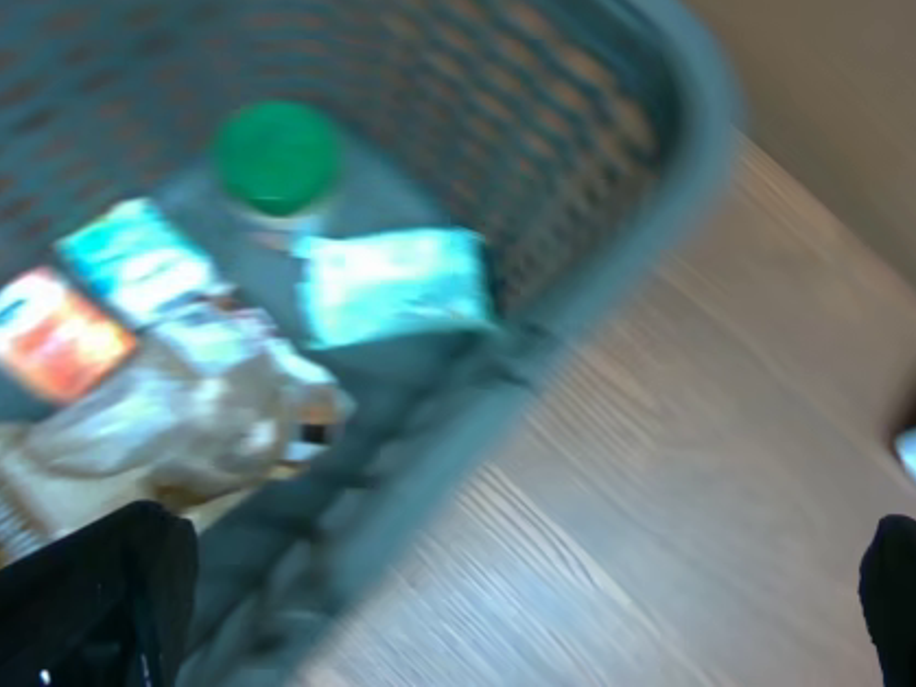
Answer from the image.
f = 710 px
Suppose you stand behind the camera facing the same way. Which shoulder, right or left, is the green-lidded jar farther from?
right

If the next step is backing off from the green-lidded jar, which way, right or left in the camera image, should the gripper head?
right

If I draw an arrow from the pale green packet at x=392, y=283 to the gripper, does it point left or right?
right

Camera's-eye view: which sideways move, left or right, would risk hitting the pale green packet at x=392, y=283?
left

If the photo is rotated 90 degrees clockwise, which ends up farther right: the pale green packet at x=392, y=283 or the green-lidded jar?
the green-lidded jar

